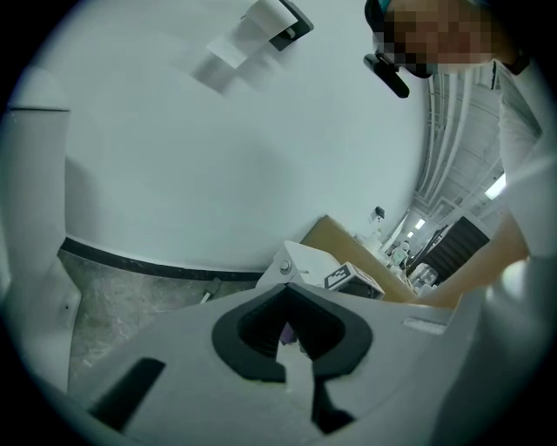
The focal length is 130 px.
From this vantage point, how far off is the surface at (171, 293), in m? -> 0.468 m
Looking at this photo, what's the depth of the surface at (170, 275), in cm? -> 51.3 cm
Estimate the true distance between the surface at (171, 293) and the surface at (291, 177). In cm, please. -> 78.5 cm
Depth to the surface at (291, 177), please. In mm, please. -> 563 mm
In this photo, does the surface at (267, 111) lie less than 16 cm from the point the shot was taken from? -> no
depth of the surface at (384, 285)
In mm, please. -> 492 mm
